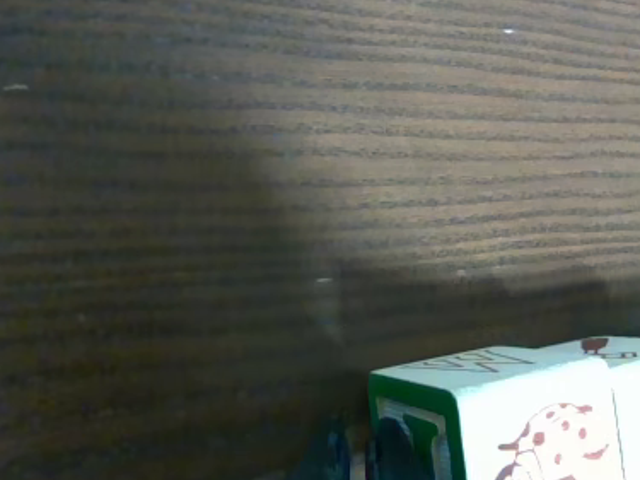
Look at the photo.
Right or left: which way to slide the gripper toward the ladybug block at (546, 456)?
right
